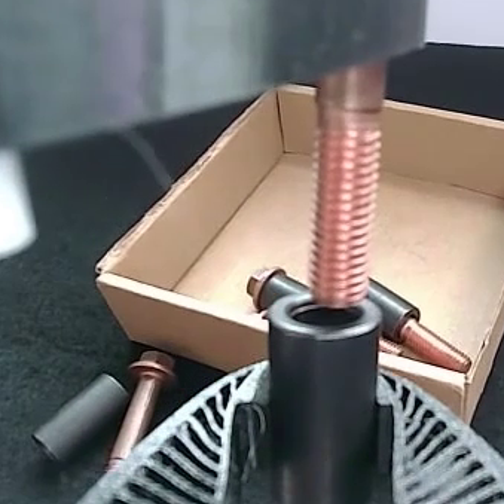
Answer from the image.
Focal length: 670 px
proximity winner the box at <427, 125> vs the black sleeve at <323, 437> = the black sleeve
distance from the loose bolt at <139, 400> to the box at <427, 125> = 19.0 cm
